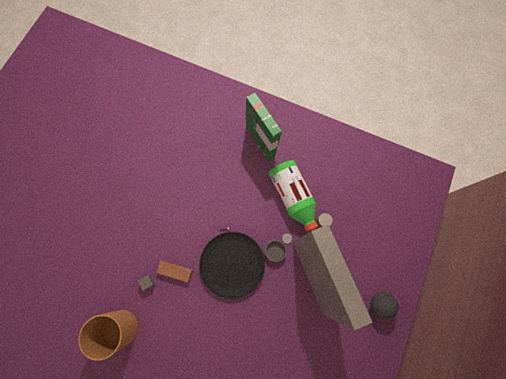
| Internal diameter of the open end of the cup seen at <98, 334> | 7.4 cm |
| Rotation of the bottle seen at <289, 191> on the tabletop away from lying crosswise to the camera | 66° |
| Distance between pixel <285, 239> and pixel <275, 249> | 3.5 cm |
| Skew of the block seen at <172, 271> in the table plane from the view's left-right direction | 16° |
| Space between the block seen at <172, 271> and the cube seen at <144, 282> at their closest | 1.4 cm |
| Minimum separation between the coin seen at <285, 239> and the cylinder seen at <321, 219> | 6.5 cm |
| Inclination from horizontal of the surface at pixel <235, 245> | 0° |
